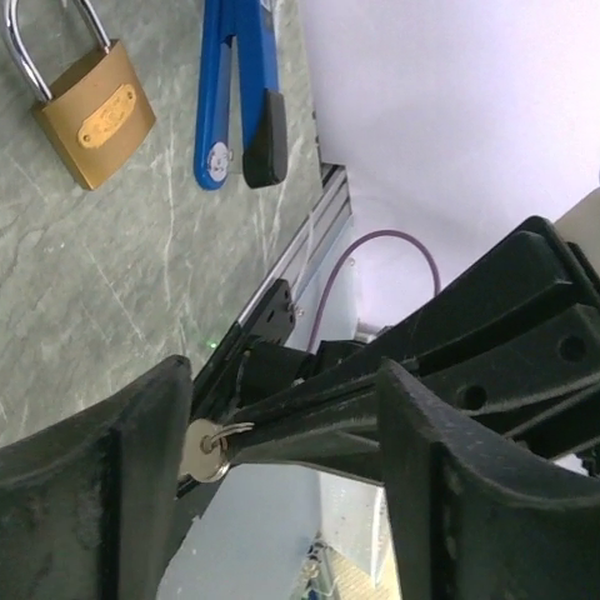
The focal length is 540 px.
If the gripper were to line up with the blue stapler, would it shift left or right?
Left
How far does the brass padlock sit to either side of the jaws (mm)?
105 millimeters left
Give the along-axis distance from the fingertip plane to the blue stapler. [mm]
293 millimeters
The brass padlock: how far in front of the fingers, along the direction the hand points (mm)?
169 millimeters
